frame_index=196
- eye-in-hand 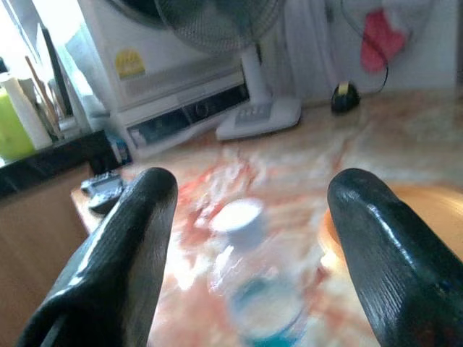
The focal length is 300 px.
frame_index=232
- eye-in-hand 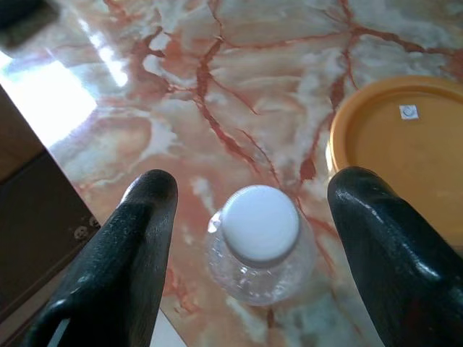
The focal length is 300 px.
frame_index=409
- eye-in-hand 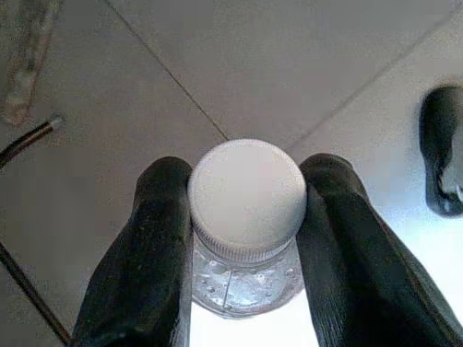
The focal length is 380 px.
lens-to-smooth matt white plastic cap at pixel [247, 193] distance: 8.6 centimeters
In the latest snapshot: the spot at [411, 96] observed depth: 56.9 centimeters
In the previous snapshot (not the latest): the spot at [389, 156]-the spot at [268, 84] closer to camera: The spot at [389, 156]
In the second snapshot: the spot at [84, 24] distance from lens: 38.4 centimeters
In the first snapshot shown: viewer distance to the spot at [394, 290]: 6.5 centimeters
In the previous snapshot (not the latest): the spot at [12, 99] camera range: 34.1 centimeters
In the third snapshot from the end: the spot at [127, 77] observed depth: 99.7 centimeters
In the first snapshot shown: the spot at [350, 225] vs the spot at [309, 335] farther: The spot at [309, 335]
